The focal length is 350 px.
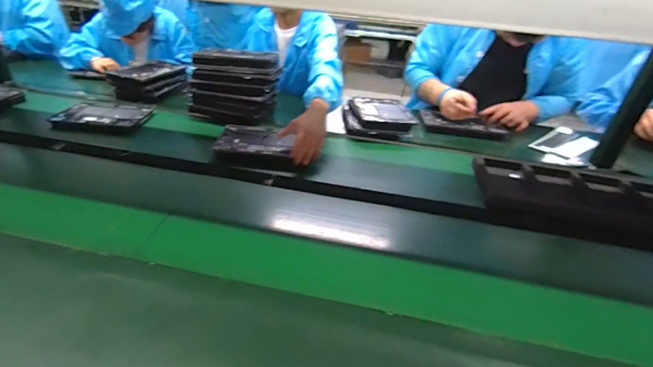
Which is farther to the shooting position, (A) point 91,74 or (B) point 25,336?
(A) point 91,74

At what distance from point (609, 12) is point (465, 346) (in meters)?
0.422

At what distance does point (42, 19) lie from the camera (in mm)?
1393

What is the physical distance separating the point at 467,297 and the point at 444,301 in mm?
40

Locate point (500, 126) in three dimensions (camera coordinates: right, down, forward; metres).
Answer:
(0.566, -0.189, 1.215)

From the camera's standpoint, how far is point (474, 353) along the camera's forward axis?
507 millimetres

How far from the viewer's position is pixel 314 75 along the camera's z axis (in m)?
1.118

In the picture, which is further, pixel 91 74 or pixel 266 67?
pixel 91 74

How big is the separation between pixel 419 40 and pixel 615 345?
1.146 metres

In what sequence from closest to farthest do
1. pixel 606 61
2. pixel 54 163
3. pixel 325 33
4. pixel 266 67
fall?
pixel 54 163 < pixel 266 67 < pixel 325 33 < pixel 606 61

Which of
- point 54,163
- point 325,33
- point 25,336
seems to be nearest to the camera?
point 25,336

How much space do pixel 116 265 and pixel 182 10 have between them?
1403mm

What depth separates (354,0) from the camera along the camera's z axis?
33.8 cm

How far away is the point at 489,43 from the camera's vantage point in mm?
1261

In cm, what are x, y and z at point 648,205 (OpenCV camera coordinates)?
(73.8, 5.0, 87.9)

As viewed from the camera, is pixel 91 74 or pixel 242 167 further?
pixel 91 74

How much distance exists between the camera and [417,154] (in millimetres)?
1071

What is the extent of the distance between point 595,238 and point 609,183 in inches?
6.11

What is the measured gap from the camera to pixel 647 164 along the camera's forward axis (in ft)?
3.771

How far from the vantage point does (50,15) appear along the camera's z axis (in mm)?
1417

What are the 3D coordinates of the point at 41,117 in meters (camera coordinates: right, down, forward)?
(-0.852, -0.197, 0.990)

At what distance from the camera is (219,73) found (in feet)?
3.426

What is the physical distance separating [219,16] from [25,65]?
81.6cm
